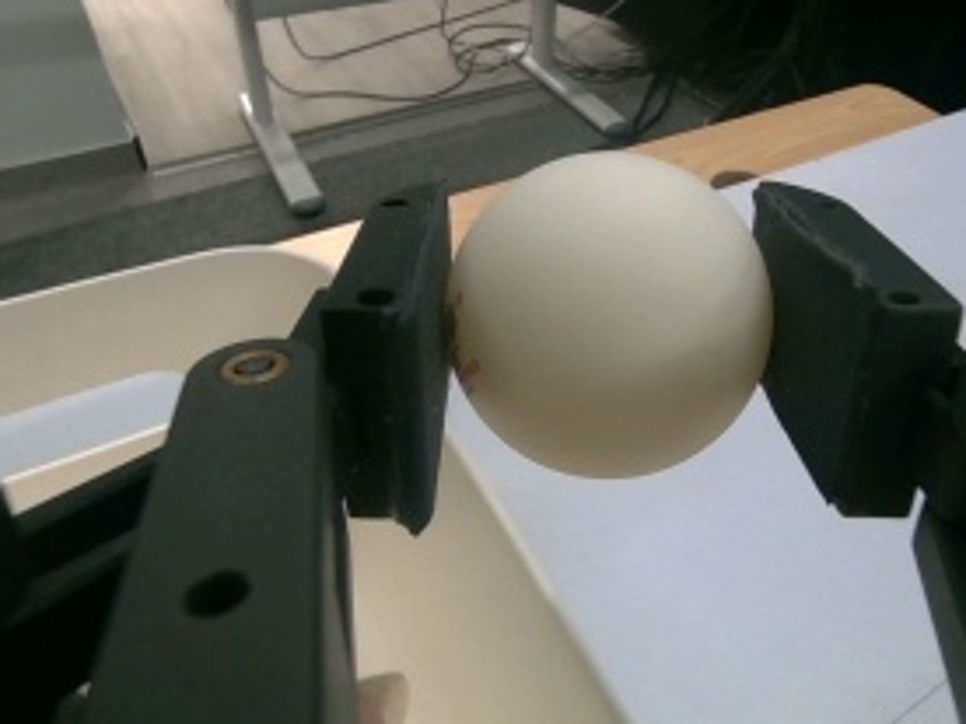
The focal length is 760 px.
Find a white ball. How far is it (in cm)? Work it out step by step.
Position in the image: (610, 313)
Opposite edges: (453, 314), (771, 314)
Apparent size = 771 - 453 = 318 px
True size ≈ 4.4 cm
Distance from the camera = focal length · true size / apparent size = 760 · 4.4 / 318 = 10.5 cm
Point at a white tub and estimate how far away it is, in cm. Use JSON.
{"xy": [22, 348], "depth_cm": 20.8}
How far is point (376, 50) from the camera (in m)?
2.276
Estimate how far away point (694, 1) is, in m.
1.926
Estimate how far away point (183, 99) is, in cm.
197.2
